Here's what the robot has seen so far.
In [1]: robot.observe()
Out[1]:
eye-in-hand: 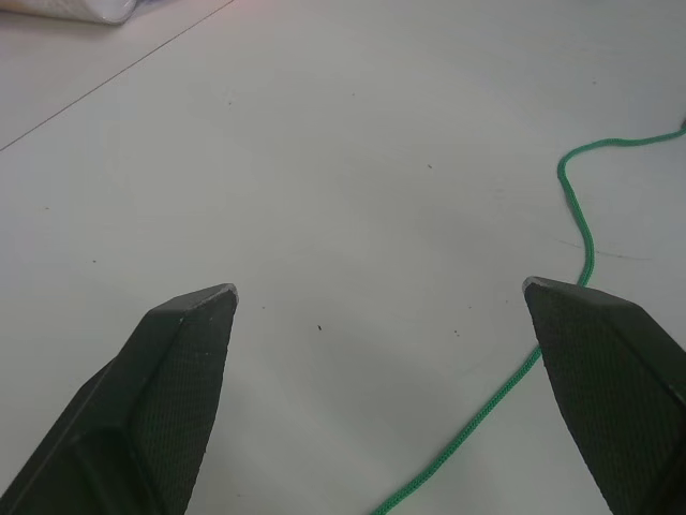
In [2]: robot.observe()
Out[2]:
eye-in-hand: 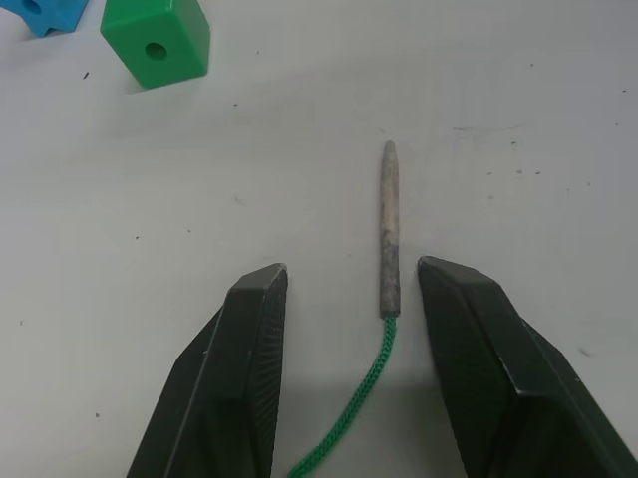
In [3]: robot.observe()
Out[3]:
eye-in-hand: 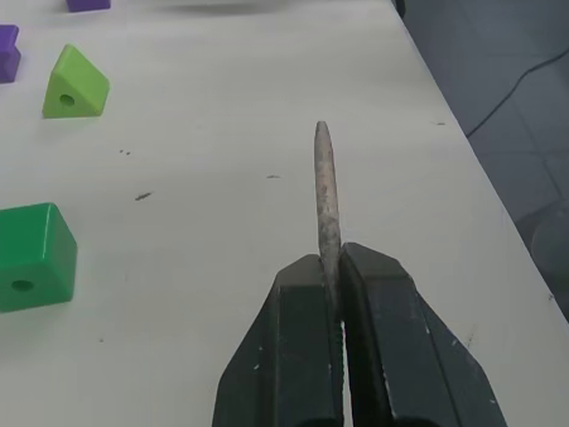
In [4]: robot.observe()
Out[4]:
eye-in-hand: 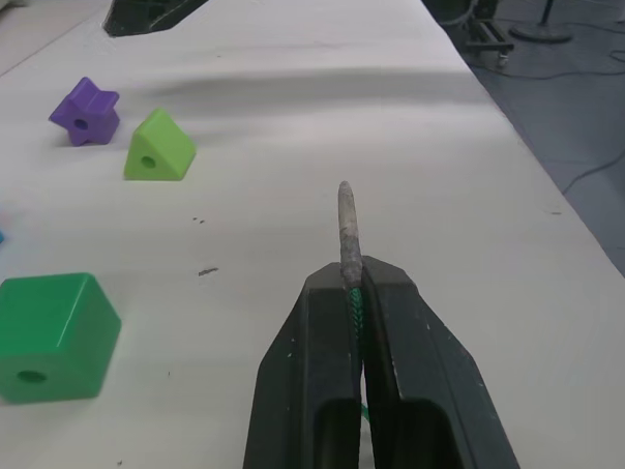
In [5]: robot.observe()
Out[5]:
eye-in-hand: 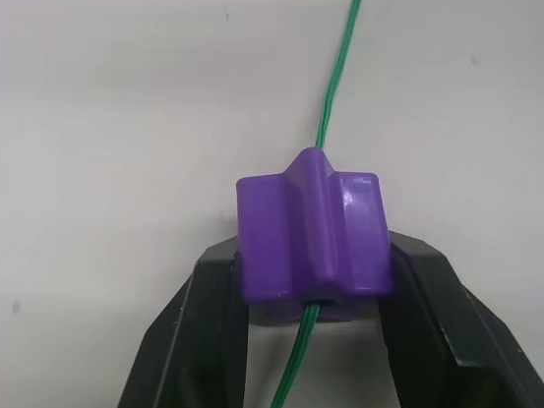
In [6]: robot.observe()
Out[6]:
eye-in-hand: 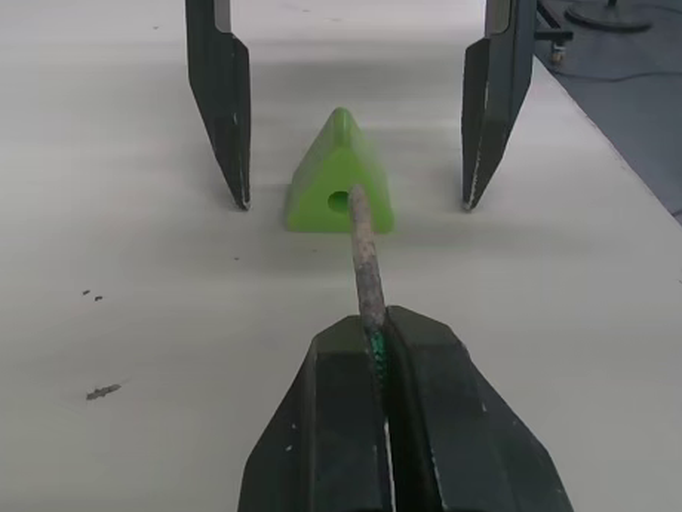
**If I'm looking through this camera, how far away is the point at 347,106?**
25.1 centimeters.

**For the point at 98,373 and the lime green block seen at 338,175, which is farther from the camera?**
The lime green block seen at 338,175.

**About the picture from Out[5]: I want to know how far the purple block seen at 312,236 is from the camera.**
7.4 centimeters.

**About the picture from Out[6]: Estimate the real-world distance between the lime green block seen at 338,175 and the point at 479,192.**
4.6 centimeters.

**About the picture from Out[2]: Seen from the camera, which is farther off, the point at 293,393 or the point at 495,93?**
The point at 495,93.

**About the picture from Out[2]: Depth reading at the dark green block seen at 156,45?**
14.7 centimeters.

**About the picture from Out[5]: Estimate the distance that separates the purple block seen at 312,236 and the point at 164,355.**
3.3 centimeters.

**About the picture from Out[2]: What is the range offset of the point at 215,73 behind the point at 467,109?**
3.0 centimeters.

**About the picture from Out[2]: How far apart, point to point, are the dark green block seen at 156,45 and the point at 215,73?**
2.4 centimeters.

